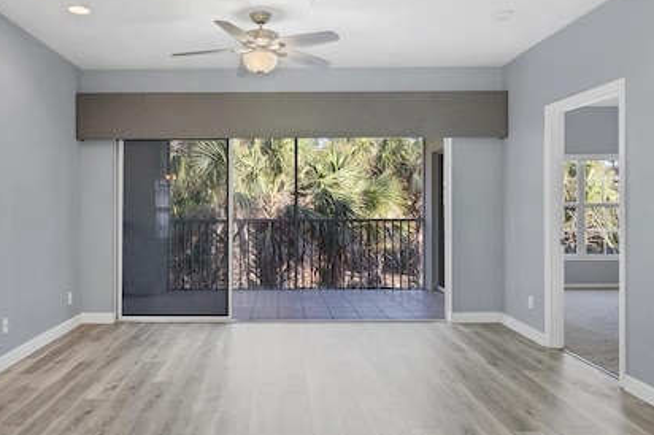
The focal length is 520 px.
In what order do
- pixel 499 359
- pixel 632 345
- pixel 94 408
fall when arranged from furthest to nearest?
pixel 499 359 → pixel 632 345 → pixel 94 408

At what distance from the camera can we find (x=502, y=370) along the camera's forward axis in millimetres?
4080

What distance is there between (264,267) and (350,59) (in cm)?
357

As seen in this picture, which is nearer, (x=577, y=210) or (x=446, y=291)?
(x=446, y=291)

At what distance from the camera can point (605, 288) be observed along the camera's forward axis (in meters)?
7.94

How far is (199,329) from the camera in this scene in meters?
5.16

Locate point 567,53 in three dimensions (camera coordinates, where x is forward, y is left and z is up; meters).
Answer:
(4.38, -1.93, 1.34)

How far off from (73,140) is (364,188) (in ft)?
14.2

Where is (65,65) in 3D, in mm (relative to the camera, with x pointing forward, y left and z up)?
(4868, 2601, 1510)

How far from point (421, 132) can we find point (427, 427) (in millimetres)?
3251

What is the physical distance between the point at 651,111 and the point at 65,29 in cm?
431

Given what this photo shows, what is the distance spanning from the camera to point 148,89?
5.27m

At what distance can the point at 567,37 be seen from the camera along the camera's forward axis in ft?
14.3

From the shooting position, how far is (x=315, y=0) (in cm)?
362

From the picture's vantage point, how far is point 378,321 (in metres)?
5.65

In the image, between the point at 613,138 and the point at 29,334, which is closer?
the point at 29,334

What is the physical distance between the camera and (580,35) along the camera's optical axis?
4185 millimetres

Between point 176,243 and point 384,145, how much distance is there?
4.11 m

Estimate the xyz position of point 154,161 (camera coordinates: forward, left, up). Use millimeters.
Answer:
(5389, 1858, 607)

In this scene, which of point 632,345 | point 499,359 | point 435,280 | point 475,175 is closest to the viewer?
point 632,345

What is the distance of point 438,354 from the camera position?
446 centimetres

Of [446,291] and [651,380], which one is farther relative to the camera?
[446,291]

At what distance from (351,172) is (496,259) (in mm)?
2956
